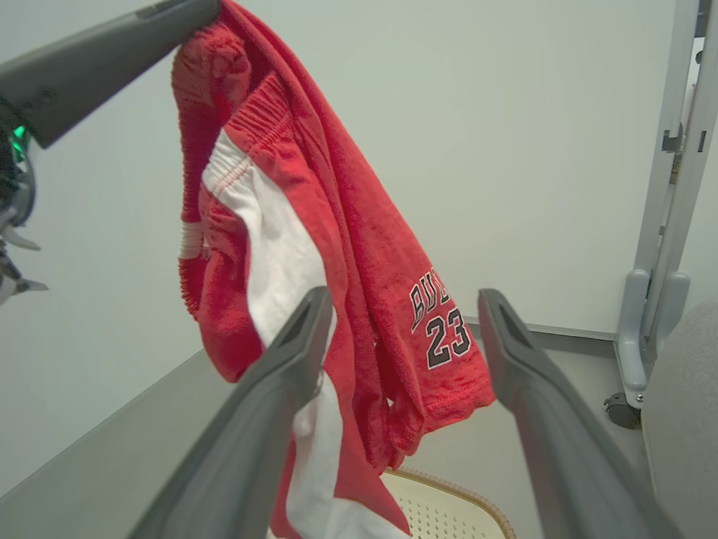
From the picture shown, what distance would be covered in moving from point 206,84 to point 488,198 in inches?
27.31

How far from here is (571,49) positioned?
0.587 metres

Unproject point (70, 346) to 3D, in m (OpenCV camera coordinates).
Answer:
(-0.523, 0.141, 0.696)

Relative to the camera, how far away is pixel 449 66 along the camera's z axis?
685mm

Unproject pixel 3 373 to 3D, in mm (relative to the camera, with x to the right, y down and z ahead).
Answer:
(-580, 170, 621)

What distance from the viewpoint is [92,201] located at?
697 millimetres

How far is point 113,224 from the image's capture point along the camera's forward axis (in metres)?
0.731

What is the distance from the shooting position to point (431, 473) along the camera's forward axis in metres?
0.620

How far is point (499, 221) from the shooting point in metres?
0.763

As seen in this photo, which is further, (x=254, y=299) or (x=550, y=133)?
(x=550, y=133)

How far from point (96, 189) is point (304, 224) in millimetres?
729

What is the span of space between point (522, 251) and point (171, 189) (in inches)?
30.24

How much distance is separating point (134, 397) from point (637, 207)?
42.29 inches

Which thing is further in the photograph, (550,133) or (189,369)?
(189,369)

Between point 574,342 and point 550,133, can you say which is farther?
point 574,342

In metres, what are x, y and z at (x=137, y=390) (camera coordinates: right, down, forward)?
(-0.469, 0.256, 0.809)

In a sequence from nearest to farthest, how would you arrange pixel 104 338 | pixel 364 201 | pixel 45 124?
pixel 45 124 → pixel 364 201 → pixel 104 338

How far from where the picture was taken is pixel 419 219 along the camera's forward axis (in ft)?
2.762

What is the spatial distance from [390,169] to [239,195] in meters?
0.719

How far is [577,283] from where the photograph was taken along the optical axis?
2.422ft

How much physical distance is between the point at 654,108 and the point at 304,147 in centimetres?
69.8

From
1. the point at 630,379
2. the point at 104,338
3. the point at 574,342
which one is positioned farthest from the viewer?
the point at 574,342

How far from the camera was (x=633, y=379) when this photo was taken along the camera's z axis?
634 millimetres
